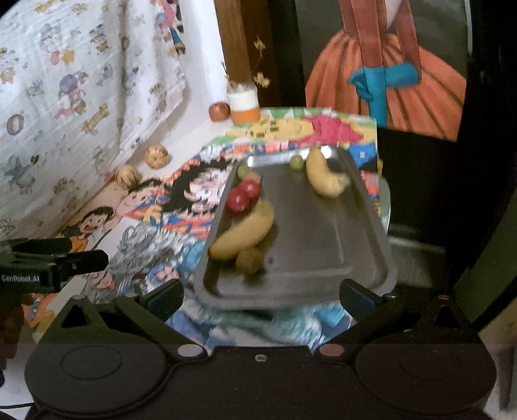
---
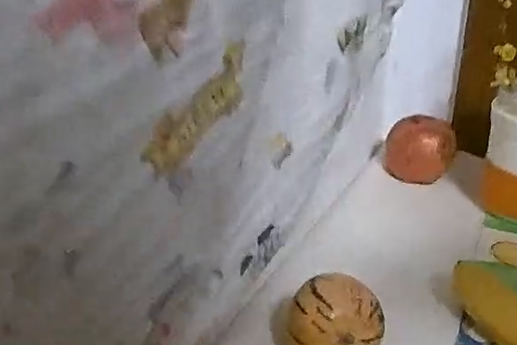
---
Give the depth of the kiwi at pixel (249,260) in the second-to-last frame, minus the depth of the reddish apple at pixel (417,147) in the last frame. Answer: -339 millimeters
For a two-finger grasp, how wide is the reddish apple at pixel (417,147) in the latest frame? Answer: 64 millimeters
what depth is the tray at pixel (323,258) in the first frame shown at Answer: 250 millimeters
